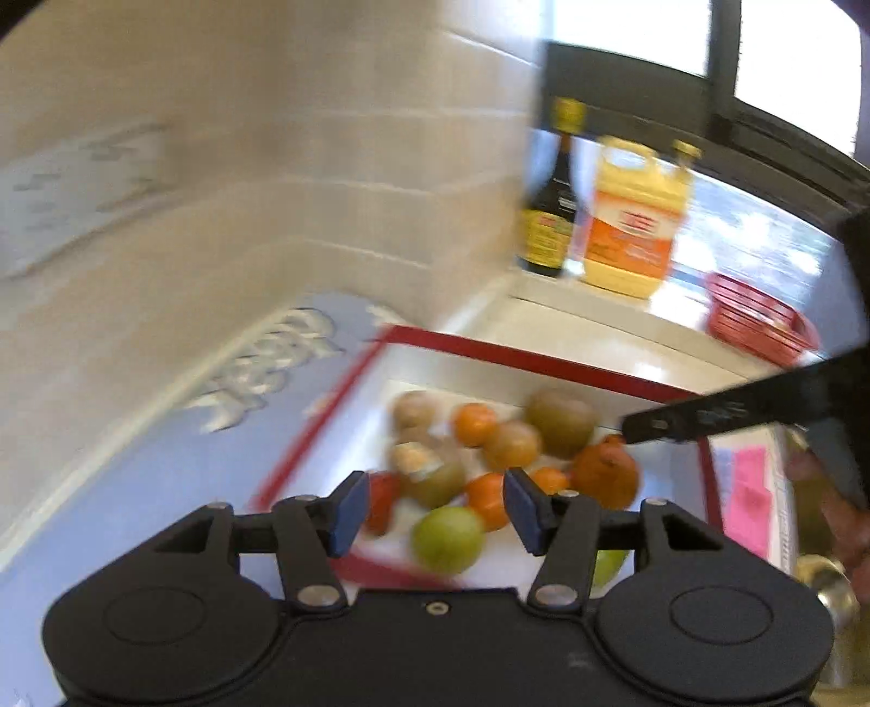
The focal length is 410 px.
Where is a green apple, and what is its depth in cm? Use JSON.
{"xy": [446, 539], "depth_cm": 24.1}
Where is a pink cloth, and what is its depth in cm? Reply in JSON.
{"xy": [753, 494], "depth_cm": 28.0}
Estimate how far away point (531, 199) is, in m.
0.533
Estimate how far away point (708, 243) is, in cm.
50.8
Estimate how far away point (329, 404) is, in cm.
30.3
